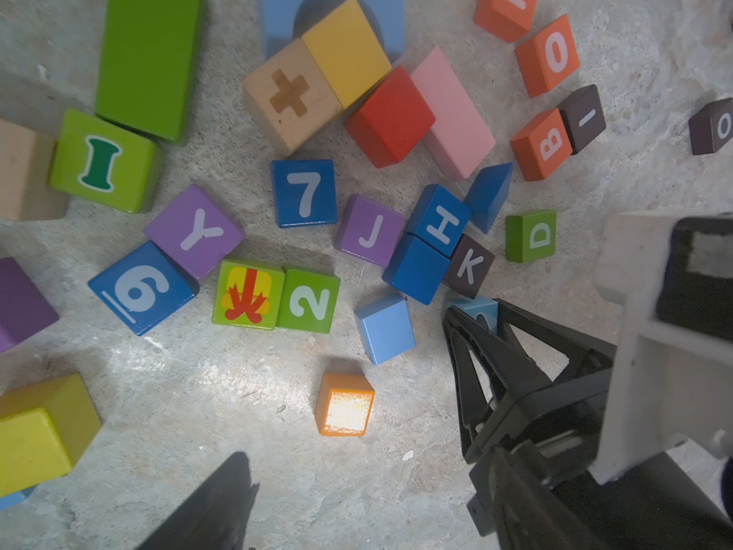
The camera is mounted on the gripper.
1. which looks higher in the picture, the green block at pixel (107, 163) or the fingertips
The green block at pixel (107, 163) is higher in the picture.
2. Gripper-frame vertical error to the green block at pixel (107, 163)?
Should be 71 millimetres up.
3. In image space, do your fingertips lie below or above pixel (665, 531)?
In the photo, the fingertips are above pixel (665, 531).
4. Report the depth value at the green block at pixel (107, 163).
Close to 120 millimetres.
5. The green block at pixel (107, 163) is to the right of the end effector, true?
nope
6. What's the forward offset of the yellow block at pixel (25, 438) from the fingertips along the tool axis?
Close to 20 millimetres.
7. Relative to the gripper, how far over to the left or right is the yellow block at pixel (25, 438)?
Roughly 133 millimetres left for the yellow block at pixel (25, 438).
